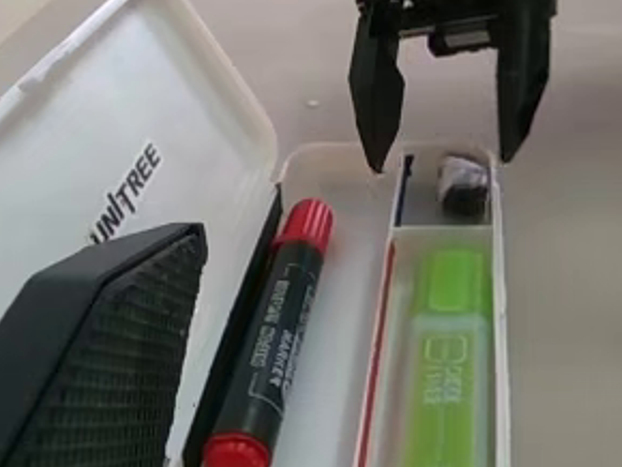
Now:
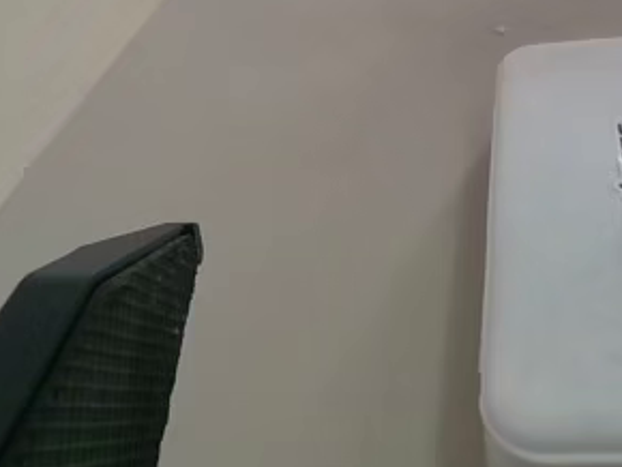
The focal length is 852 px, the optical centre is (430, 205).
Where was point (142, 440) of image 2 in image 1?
on the gripper
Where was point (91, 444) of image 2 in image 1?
on the gripper
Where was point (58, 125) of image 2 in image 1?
out of view
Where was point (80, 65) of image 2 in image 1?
out of view
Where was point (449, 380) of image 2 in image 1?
hidden
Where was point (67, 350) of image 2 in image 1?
on the gripper
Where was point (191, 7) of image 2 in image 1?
[37, 55]
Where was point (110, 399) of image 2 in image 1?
on the gripper
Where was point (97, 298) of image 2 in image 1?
on the gripper
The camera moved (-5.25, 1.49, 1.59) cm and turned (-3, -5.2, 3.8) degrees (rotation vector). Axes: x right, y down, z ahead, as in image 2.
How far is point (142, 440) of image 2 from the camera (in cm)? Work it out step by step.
In image 1: it moves with the camera, so can't triangulate
Depth by eye ≈ 8.3 cm
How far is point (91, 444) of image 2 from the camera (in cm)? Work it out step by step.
In image 1: it moves with the camera, so can't triangulate
Depth by eye ≈ 7.1 cm
